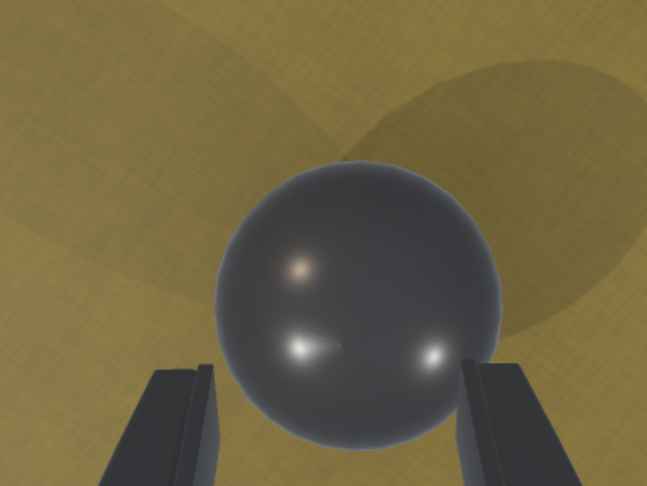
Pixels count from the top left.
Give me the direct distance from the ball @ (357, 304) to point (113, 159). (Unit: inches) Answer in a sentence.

I'd say 3.3 inches.

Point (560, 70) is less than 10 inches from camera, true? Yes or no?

yes

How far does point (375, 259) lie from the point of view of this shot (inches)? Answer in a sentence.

The depth is 6.3 inches.

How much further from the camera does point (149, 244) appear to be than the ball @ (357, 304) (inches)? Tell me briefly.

About 2.3 inches.

